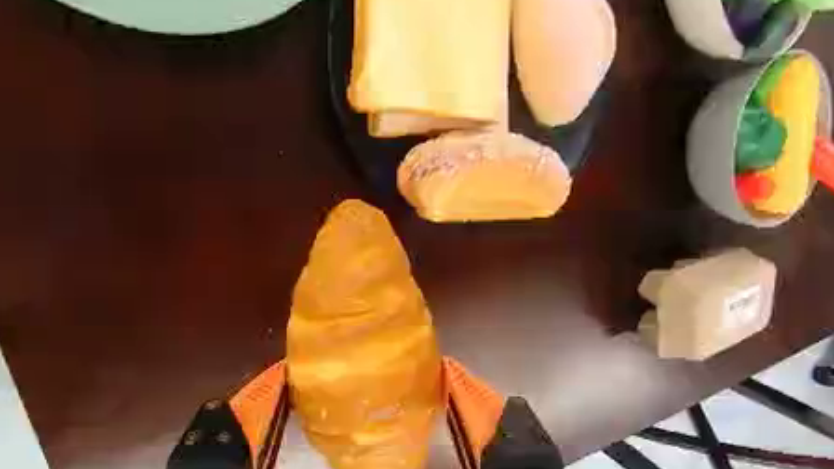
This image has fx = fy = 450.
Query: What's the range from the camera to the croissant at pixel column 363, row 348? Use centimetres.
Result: Close to 16.7 centimetres.
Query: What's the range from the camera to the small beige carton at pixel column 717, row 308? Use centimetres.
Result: Close to 44.0 centimetres.
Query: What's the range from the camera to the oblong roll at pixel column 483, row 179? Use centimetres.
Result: Close to 30.6 centimetres.
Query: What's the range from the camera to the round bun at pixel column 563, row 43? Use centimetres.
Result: Close to 31.0 centimetres.
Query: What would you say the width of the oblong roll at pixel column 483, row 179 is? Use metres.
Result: 0.061 metres or so.
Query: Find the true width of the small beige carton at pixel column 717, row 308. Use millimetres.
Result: It's about 137 millimetres across.
